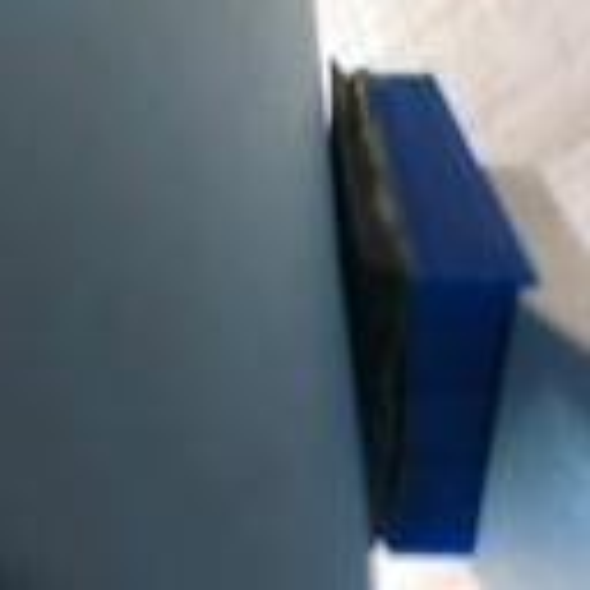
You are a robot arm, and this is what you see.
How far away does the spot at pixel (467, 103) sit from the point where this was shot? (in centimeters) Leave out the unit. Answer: 16.5
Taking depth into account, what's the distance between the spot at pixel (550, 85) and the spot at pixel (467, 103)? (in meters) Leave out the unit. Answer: 0.024
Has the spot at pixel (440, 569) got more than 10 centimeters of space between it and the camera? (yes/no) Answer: Yes.
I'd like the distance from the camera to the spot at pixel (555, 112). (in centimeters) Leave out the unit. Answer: 16.7
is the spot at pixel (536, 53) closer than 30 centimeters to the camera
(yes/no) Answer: Yes.
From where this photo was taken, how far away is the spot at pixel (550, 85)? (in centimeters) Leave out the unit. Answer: 16.4
